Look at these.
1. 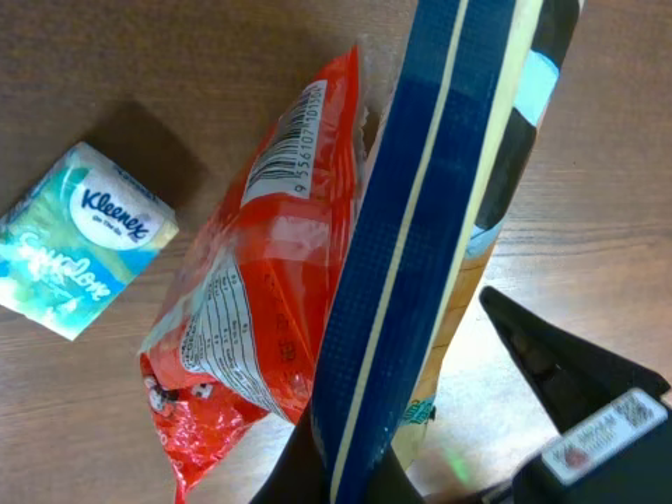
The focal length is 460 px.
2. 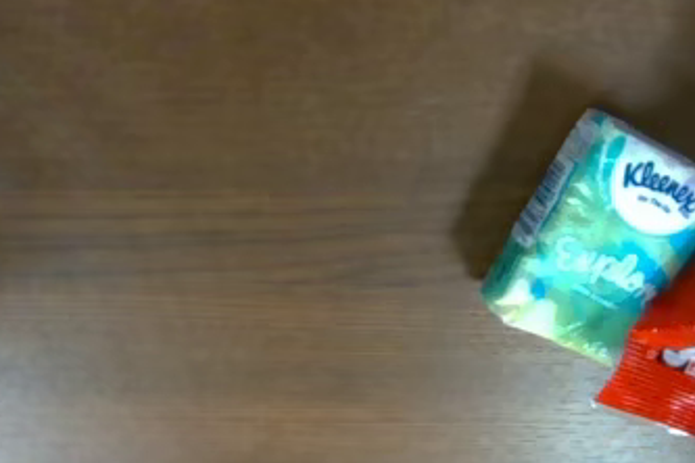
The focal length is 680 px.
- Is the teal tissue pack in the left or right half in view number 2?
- Right.
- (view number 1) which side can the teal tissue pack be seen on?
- Left.
